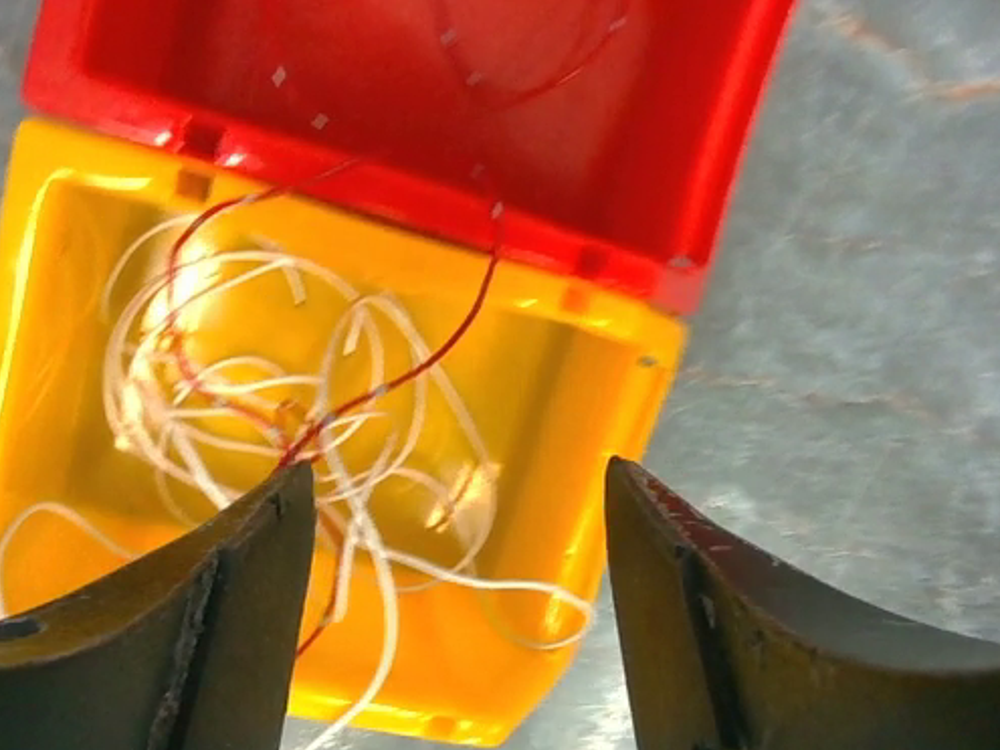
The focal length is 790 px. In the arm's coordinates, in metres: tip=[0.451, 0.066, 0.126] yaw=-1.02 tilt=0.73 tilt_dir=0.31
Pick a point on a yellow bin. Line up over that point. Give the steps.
Yellow bin: pixel (619, 421)
Going straight down, the gripper lands at: (388, 390)
Error right in the image ≈ 0.063 m
Error up in the image ≈ -0.006 m
Image right, in the arm's axes = (cos(yaw), sin(yaw)) = (cos(-1.02), sin(-1.02)) = (0.523, -0.852)
Image up, in the arm's axes = (-sin(yaw), cos(yaw)) = (0.852, 0.523)
Move = error right × image right + error up × image up = 0.063 × (0.523, -0.852) + (-0.006) × (0.852, 0.523) = (0.028, -0.057) m
New position = tip + move = (0.451, 0.066) + (0.028, -0.057) = (0.479, 0.009) m
Length of the move = √(0.028² + (-0.057)²) = 0.064 m
Lined up before the move (within 0.02 m)? 0.064 ≥ 0.02, so no
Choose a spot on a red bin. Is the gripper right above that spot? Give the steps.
Red bin: pixel (700, 138)
Going straight down, the gripper lands at: (388, 390)
Error right in the image ≈ 0.085 m
Error up in the image ≈ 0.075 m
Image right, in the arm's axes = (cos(yaw), sin(yaw)) = (cos(-1.02), sin(-1.02)) = (0.523, -0.852)
Image up, in the arm's axes = (-sin(yaw), cos(yaw)) = (0.852, 0.523)
Move = error right × image right + error up × image up = 0.085 × (0.523, -0.852) + 0.075 × (0.852, 0.523) = (0.108, -0.033) m
New position = tip + move = (0.451, 0.066) + (0.108, -0.033) = (0.559, 0.033) m
Length of the move = √(0.108² + (-0.033)²) = 0.113 m
Lined up (within 0.02 m)? 0.113 ≥ 0.02, so no
